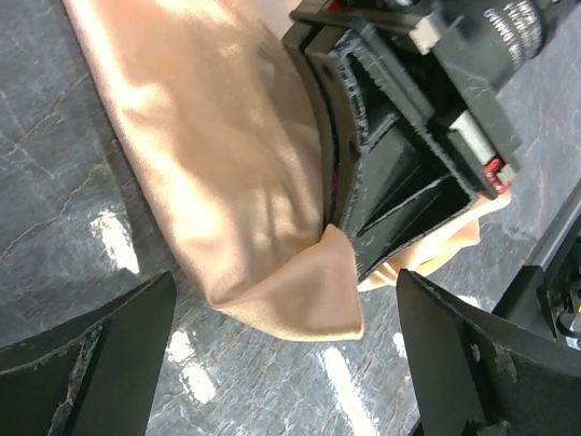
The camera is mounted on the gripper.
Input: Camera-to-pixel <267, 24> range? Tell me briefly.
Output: I'd say 0.207 meters.
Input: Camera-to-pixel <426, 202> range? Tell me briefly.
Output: I'd say 0.198 meters.
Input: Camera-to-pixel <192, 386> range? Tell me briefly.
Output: I'd say 0.171 meters.
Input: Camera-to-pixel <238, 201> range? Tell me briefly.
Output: I'd say 0.185 meters.
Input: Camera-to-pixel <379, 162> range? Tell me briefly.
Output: I'd say 0.179 meters.
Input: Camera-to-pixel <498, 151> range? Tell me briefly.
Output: I'd say 0.168 meters.
